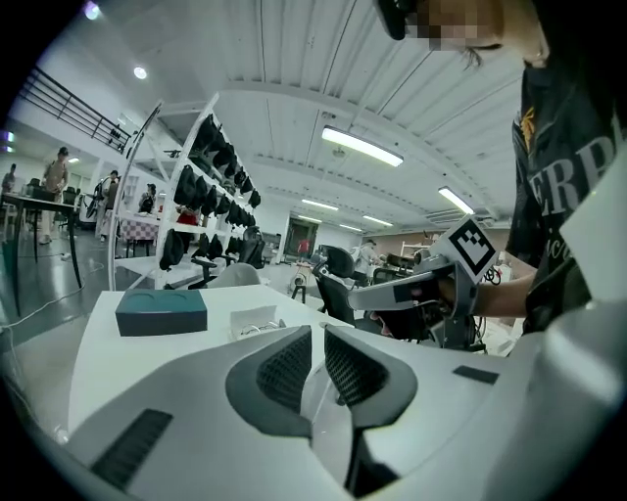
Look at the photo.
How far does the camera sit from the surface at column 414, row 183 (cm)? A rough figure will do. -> It's roughly 281 cm from the lens.
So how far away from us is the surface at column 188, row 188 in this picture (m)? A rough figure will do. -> 0.73 m, roughly.
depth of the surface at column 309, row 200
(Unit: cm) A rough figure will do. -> The depth is 456 cm.
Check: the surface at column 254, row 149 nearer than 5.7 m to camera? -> yes
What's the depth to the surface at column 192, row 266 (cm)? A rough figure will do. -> Somewhere near 114 cm.
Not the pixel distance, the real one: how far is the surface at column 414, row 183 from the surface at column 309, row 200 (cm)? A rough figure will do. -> Around 302 cm.
